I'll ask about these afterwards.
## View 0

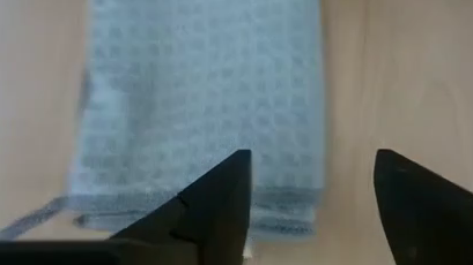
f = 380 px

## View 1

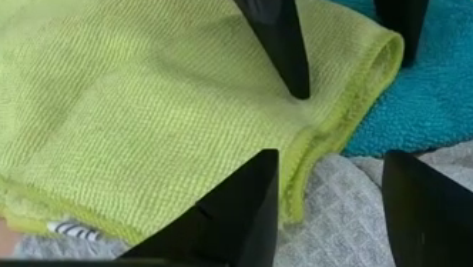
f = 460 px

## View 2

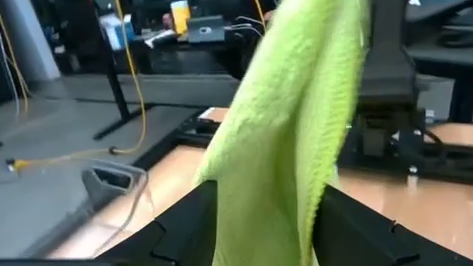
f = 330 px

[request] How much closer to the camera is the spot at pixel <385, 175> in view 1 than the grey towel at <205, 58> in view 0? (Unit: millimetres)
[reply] 62 mm
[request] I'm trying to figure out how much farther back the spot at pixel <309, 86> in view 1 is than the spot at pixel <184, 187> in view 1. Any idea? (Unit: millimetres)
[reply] around 30 mm
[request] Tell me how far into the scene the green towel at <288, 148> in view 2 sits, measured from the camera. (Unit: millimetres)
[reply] around 104 mm
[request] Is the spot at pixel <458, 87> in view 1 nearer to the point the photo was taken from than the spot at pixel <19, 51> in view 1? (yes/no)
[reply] yes
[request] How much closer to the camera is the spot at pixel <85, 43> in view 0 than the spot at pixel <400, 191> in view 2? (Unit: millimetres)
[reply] 249 mm
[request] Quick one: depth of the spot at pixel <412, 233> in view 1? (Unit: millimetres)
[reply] around 83 mm
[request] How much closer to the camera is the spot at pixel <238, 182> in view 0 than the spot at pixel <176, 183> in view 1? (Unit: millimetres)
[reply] 55 mm
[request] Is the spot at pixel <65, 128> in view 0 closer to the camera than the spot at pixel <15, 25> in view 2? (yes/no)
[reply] yes
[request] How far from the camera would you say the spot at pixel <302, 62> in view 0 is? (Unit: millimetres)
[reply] around 148 mm
